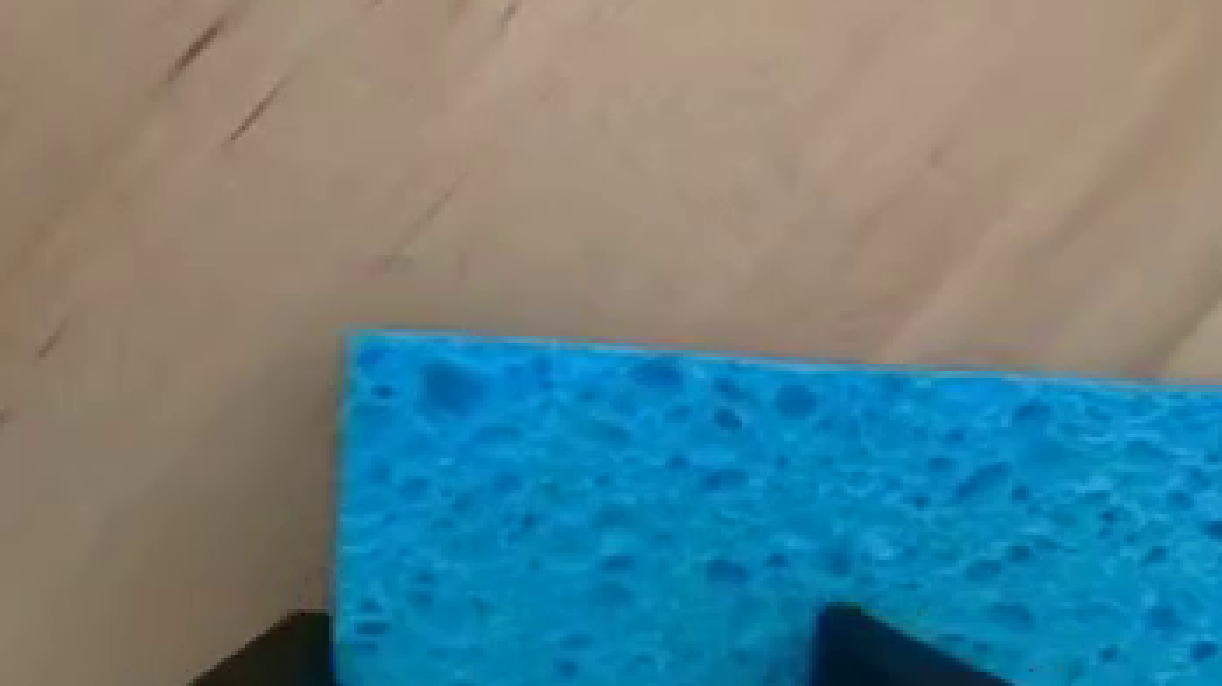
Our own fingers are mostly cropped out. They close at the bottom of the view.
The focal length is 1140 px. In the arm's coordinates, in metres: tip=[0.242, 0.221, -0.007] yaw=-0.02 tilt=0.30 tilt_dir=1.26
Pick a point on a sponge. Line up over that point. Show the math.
Sponge: pixel (611, 673)
Spot straight below the gripper: (583, 671)
Offset right in the image ≈ 0.002 m
Offset up in the image ≈ 0.001 m
Image right, in the arm's axes = (cos(yaw), sin(yaw)) = (cos(-0.02), sin(-0.02)) = (1.000, -0.020)
Image up, in the arm's axes = (-sin(yaw), cos(yaw)) = (0.020, 1.000)
Move = offset right · image right + offset up · image up = 0.002 · (1.000, -0.020) + 0.001 · (0.020, 1.000) = (0.002, 0.001) m
New position = tip + move = (0.242, 0.221) + (0.002, 0.001) = (0.244, 0.222) m
Distance to move = √(0.002² + 0.001²) = 0.002 m
Lined up to begin with (within 0.02 m)? 0.002 < 0.02, so yes
